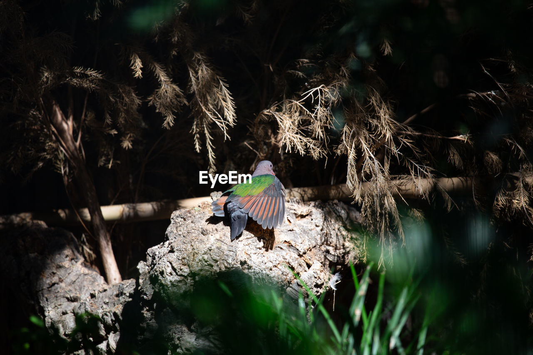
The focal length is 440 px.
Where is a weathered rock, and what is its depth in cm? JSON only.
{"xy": [251, 249], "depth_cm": 121.8}
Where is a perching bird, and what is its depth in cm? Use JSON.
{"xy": [253, 201], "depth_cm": 120.2}
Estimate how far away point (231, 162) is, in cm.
160.2
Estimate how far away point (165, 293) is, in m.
1.195
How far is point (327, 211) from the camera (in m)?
1.467
